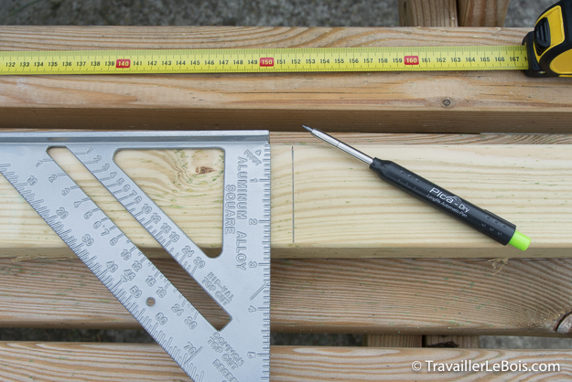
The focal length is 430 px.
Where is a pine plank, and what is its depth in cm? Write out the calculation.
Pixel: (451, 341)
Edge pixels: (423, 341), (480, 343)
Apparent span = sqrt((480 - 423)^2 + (343 - 341)^2) = 57 px
True span: about 4.0 cm
Distance = focal length * true span / apparent span = 430 * 4.0 / 57 = 30.2 cm
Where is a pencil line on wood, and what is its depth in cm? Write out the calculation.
Pixel: (293, 198)
Edge pixels: (292, 146), (293, 243)
Apparent span = sqrt((293 - 292)^2 + (243 - 146)^2) = 97 px
True span: about 5.7 cm
Distance = focal length * true span / apparent span = 430 * 5.7 / 97 = 25.3 cm
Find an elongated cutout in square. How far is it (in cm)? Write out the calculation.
Pixel: (141, 237)
Edge pixels: (55, 147), (225, 324)
Apparent span = sqrt((225 - 55)^2 + (324 - 147)^2) = 245 px
True span: about 15.0 cm
Distance = focal length * true span / apparent span = 430 * 15.0 / 245 = 26.3 cm
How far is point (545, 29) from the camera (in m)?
0.28
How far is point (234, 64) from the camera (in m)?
0.30
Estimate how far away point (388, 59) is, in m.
0.30
